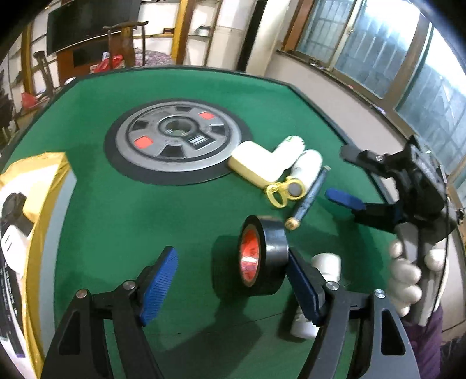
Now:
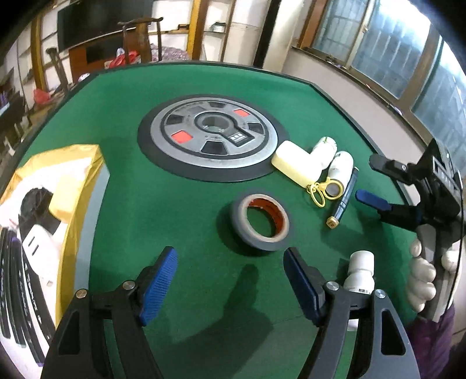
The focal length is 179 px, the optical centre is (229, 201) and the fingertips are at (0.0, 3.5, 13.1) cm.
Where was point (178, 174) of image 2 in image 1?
[135, 178]
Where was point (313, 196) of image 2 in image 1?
[273, 196]
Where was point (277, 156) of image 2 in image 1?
[233, 157]
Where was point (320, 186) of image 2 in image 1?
[280, 186]
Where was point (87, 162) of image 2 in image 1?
[54, 169]
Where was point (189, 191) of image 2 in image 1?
[143, 194]
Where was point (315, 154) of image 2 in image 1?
[277, 153]
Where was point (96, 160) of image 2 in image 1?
[62, 166]
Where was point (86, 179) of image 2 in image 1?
[51, 184]
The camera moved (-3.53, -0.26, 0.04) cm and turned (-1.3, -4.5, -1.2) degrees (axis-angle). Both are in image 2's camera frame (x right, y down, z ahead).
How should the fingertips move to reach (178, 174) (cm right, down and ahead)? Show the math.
Same point in image 1: (135, 178)
Lens distortion: too large to triangulate
Estimated depth ≈ 18.5 cm
Right of the camera ≈ -5.6 cm
Down from the camera ≈ -2.9 cm
Offset = (right, down, depth) - fingertips = (-5.6, -2.9, 18.5) - (0.0, 3.5, 13.1) = (-5.6, -6.4, 5.4) cm
Would the fingertips close on that exact spot? no
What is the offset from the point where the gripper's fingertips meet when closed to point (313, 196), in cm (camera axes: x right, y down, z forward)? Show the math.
Same point in image 1: (273, 196)
Lens distortion: too large to triangulate
Estimated depth ≈ 19.3 cm
Right of the camera ≈ 9.8 cm
Down from the camera ≈ -0.6 cm
Offset = (right, down, depth) - fingertips = (9.8, -0.6, 19.3) - (0.0, 3.5, 13.1) = (9.8, -4.1, 6.2) cm
Would the fingertips close on that exact spot? no
